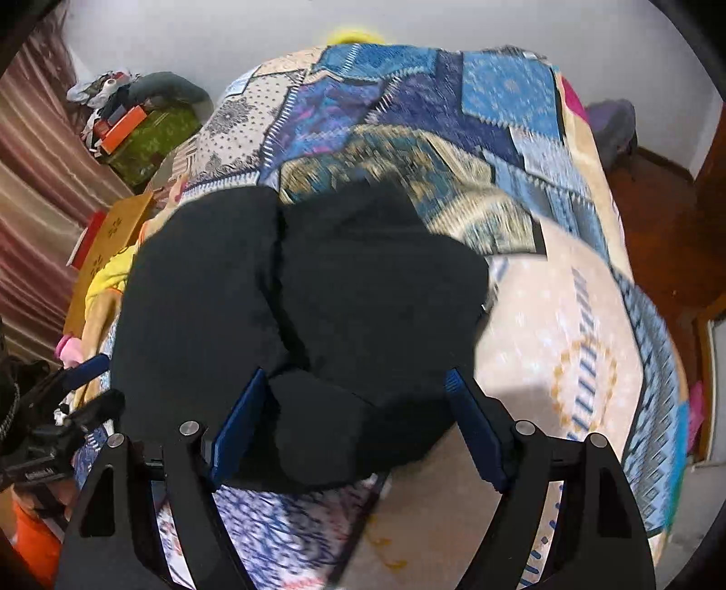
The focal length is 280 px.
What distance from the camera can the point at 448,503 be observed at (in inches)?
3.90

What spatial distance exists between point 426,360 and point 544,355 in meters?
0.069

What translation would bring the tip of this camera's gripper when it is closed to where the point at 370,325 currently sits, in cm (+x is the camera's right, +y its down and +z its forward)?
(0.6, -2.6, -0.3)

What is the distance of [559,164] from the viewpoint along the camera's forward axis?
0.987 ft

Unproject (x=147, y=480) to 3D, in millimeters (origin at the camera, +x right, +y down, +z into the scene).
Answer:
(-62, 54, 53)

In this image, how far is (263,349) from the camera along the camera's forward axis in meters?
0.123

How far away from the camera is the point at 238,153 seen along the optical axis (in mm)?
388

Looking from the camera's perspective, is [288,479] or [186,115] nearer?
[288,479]

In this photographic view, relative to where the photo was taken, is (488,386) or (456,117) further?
(456,117)

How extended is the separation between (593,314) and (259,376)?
18.0cm

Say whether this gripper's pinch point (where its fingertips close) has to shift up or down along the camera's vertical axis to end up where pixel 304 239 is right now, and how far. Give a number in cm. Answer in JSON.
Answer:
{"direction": "up", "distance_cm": 7.4}

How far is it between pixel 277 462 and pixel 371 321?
0.244 ft

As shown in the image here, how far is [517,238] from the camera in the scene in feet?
0.504

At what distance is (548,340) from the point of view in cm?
12.2

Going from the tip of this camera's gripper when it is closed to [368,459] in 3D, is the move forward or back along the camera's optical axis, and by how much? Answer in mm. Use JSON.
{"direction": "back", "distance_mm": 29}

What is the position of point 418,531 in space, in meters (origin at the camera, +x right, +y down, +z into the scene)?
(0.029, 0.105, 0.094)

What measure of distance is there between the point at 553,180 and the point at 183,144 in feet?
3.700

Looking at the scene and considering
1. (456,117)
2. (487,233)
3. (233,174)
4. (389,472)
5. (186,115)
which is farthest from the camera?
(186,115)

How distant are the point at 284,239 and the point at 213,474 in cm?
14.2

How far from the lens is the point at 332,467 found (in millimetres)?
96

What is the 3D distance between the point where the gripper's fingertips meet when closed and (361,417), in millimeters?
29

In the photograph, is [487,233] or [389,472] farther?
[487,233]

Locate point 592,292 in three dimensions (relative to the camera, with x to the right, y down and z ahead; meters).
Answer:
(0.151, -0.005, 0.130)

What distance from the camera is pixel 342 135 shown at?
25.8cm

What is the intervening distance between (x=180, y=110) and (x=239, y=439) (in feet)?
5.744

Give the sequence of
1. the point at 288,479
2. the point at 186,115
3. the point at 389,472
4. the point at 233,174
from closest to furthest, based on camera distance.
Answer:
the point at 288,479 → the point at 389,472 → the point at 233,174 → the point at 186,115

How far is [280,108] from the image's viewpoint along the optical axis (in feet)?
1.307
